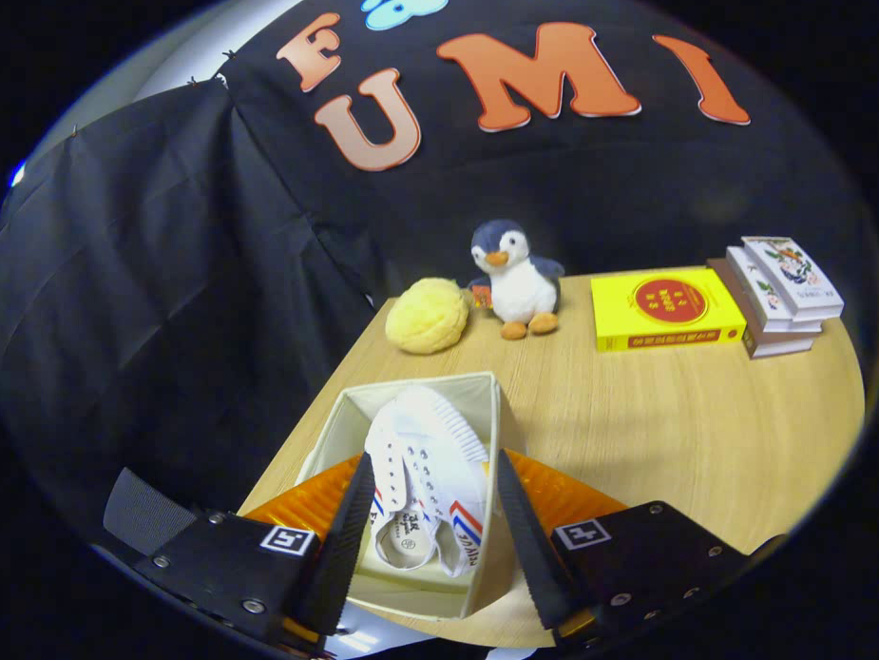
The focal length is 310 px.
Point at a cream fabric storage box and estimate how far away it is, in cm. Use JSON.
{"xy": [478, 394], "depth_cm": 30.7}
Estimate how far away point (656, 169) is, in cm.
43.7
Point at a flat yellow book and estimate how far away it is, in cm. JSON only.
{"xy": [663, 308], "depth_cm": 41.2}
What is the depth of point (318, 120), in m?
0.691
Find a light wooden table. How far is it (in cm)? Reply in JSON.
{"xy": [668, 432], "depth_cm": 29.2}
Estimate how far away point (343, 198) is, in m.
0.891
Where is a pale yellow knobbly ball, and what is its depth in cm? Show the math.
Pixel: (428, 315)
Opposite edges: (392, 307), (466, 326)
Size in pixels = √((466 - 392)² + (326 - 307)²) = 76 px
Real size ≈ 14.7 cm
Distance = focal length × real size / size in pixels = 310 × 14.7 / 76 = 60.0 cm
